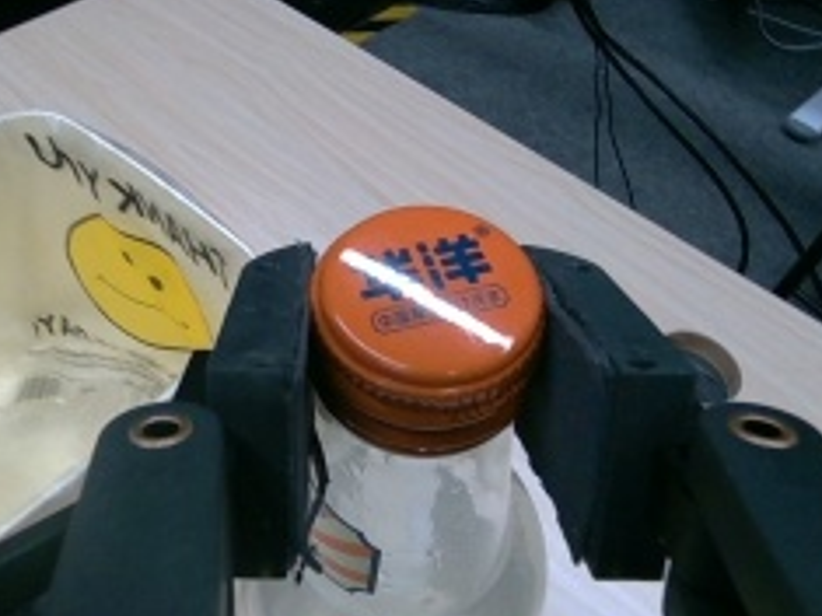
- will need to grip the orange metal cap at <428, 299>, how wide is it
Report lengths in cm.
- roughly 2.5 centimetres
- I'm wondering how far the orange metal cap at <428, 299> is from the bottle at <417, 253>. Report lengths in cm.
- Approximately 0.7 centimetres.
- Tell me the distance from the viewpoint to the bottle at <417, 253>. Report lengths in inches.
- The camera is 3.6 inches from the bottle at <417, 253>.
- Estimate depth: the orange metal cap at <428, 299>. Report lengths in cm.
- Roughly 8.7 centimetres from the viewpoint.
